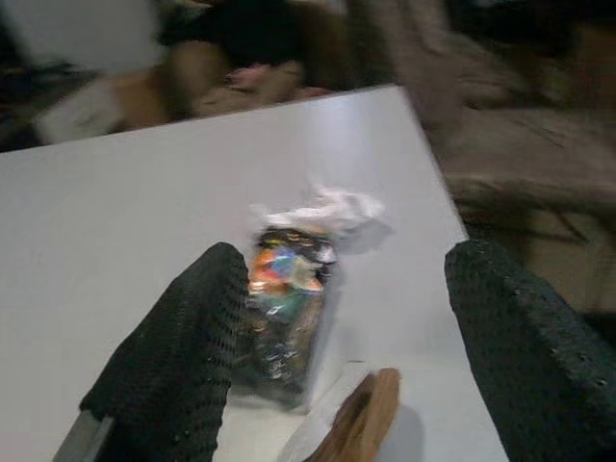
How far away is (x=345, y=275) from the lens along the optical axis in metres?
0.291

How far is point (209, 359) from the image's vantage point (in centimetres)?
7.2

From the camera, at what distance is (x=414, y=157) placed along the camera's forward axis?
39.7 cm

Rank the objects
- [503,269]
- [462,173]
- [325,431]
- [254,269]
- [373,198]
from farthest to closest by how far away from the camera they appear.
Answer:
1. [462,173]
2. [373,198]
3. [254,269]
4. [325,431]
5. [503,269]

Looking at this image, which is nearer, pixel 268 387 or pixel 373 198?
pixel 268 387

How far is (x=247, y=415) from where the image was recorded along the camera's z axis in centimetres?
21.5

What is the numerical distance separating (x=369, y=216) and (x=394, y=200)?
4.9 centimetres

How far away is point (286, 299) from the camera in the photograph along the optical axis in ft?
0.794

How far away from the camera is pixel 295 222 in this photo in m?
0.294

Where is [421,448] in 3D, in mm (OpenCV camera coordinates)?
(53, 106, 190)

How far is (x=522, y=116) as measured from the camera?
97.1 centimetres

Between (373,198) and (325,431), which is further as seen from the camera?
(373,198)

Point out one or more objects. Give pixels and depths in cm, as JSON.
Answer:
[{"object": "wrapper", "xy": [284, 307], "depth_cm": 23.9}, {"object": "brown scrap", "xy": [361, 429], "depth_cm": 17.4}]

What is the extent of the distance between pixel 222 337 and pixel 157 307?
0.047ft

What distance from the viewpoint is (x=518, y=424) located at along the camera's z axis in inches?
2.71

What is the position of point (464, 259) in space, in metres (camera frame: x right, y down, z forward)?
(0.035, 0.007, 0.090)

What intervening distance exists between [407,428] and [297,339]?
0.244ft
